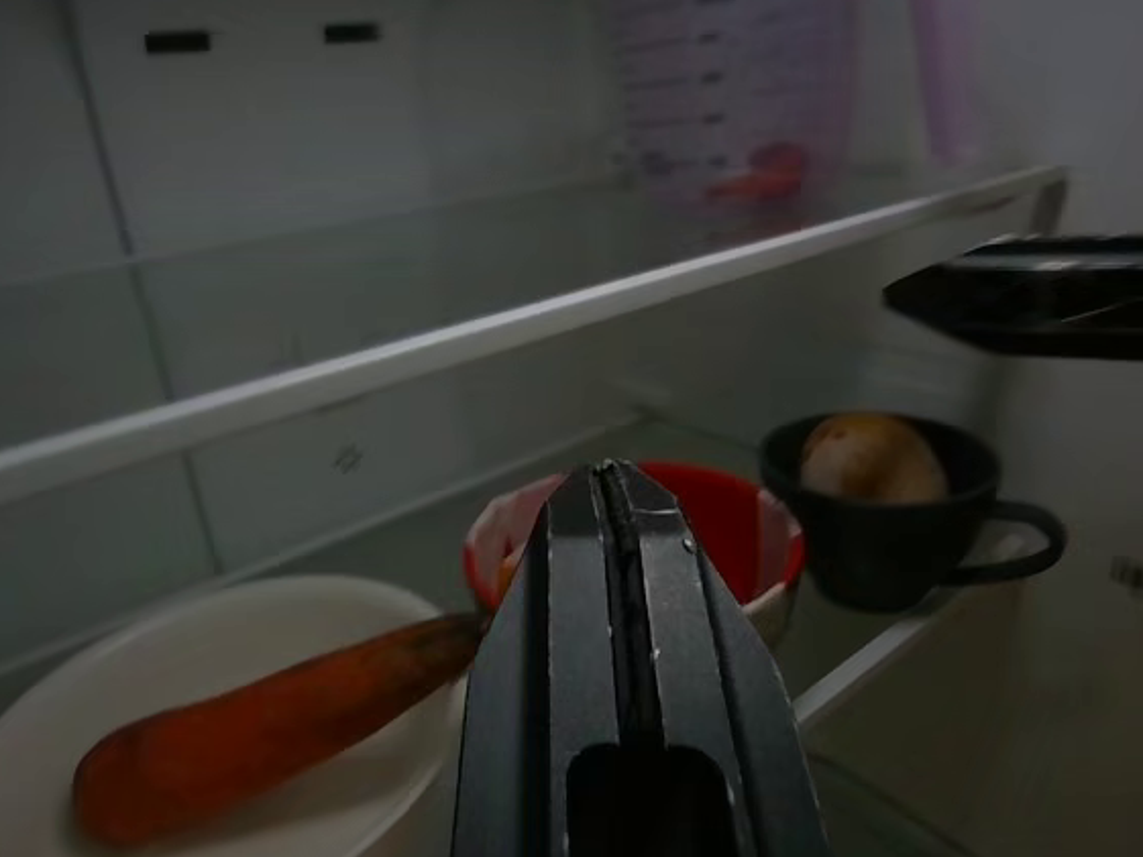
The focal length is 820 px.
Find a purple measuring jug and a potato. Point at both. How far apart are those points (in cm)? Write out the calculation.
Purple measuring jug: pixel (765, 66), depth ≈ 30.0 cm
Potato: pixel (873, 454), depth ≈ 35.7 cm
Offset across the image ≈ 16.1 cm
Depth offset = 35.7 − 30.0 = 5.7 cm
Straight-line distance = √(offset across the image² + depth offset²) = √(16.1² + 5.7²) = 17.1 cm
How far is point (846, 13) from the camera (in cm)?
29.2
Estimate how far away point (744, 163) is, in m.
0.31
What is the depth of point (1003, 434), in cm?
38.9
